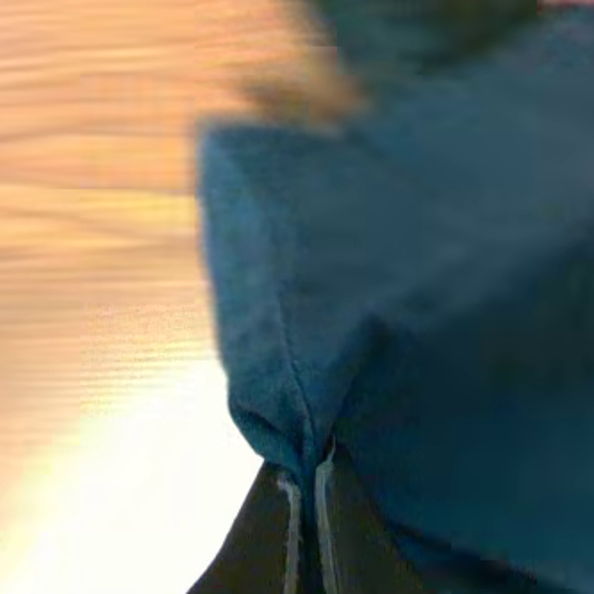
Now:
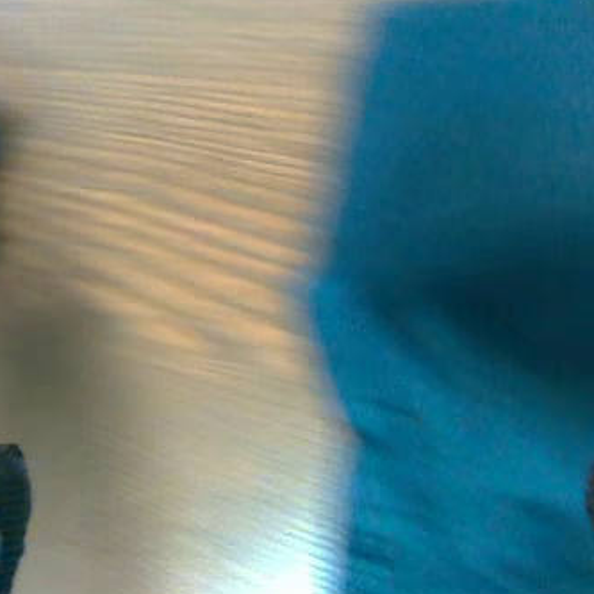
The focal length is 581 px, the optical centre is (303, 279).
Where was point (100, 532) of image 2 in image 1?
out of view
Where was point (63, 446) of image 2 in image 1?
out of view
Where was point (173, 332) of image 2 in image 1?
out of view
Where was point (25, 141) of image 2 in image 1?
out of view
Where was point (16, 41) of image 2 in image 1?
out of view
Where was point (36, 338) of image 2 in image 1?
out of view
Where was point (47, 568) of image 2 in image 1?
out of view
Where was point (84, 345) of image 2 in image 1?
out of view
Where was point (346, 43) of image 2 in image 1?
out of view
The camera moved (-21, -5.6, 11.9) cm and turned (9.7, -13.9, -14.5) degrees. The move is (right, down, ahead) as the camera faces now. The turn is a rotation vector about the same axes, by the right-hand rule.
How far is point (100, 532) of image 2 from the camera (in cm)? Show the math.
Same point in image 1: out of view, so can't triangulate
Estimated depth ~ 25.6 cm
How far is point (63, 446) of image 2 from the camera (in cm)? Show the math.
Same point in image 1: out of view, so can't triangulate
Estimated depth ~ 27.4 cm
